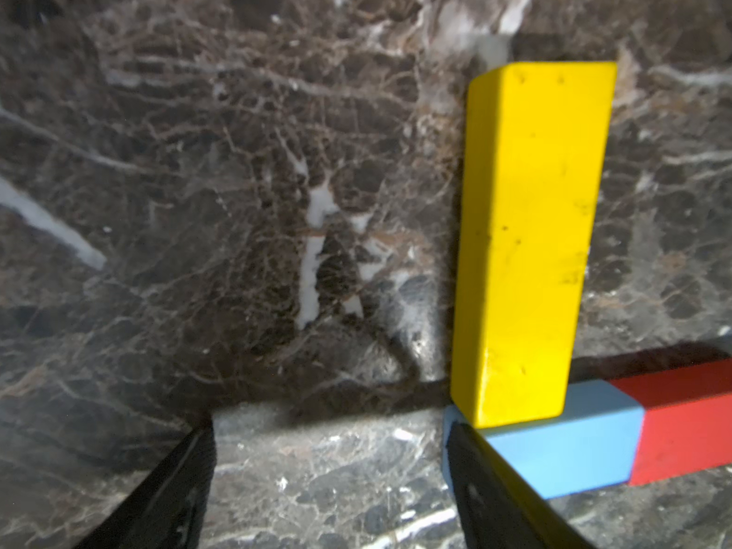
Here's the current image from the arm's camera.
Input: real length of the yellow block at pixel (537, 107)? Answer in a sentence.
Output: The estimate for the length of the yellow block at pixel (537, 107) is 8.7 centimeters.
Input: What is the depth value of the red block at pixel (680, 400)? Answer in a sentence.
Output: By my estimate, the red block at pixel (680, 400) is 10.0 centimeters from the camera.
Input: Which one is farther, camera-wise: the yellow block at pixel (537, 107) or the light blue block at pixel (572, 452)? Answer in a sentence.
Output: Comparing the yellow block at pixel (537, 107) with the light blue block at pixel (572, 452), the object at greater depth is the light blue block.
